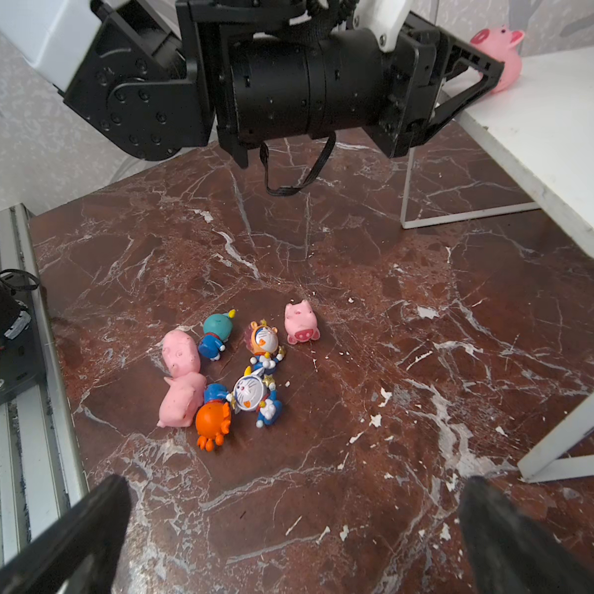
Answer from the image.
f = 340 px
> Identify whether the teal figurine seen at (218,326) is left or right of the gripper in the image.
Left.
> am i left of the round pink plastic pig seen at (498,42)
Yes.
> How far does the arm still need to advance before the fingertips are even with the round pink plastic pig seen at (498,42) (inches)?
Roughly 9.3 inches.
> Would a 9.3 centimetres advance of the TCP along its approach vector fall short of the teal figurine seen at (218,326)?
Yes.
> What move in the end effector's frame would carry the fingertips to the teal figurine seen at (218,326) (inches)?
Left: 2.7 inches, down: 3.4 inches, forward: 8.9 inches.
